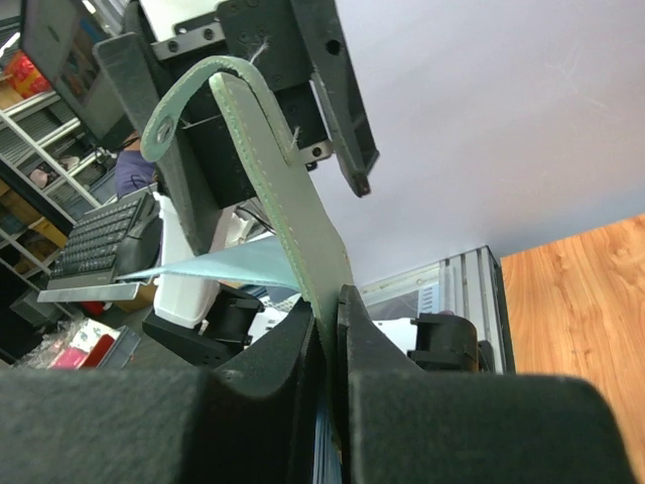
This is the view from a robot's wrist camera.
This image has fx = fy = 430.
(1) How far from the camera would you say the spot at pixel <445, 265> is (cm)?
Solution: It's about 77.2 cm away.
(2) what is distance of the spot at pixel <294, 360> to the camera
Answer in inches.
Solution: Approximately 3.3 in.
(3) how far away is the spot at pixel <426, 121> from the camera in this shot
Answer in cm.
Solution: About 63.1 cm.
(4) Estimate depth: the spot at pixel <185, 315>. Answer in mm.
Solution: 484 mm, roughly.
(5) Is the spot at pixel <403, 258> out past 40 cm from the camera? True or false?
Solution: true
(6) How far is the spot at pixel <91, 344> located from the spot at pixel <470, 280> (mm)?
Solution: ~3389 mm
